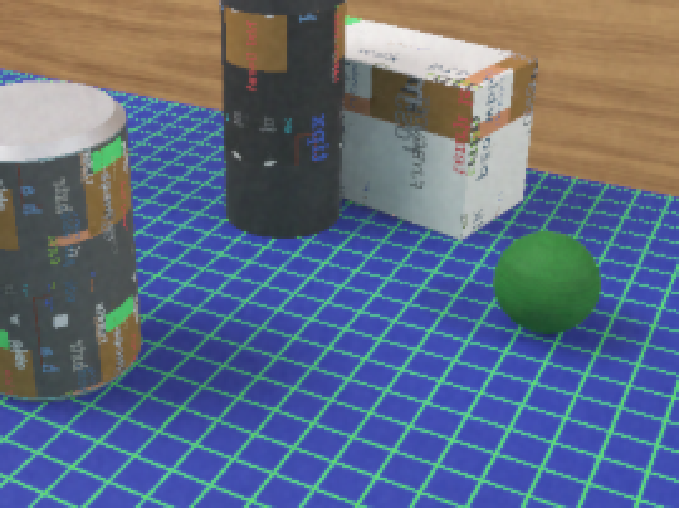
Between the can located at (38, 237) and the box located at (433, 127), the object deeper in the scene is the box.
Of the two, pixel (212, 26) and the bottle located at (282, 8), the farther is pixel (212, 26).
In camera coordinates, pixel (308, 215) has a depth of 53.1 cm.
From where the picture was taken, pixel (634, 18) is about 88.2 cm away.
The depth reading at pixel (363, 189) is 56.4 cm.
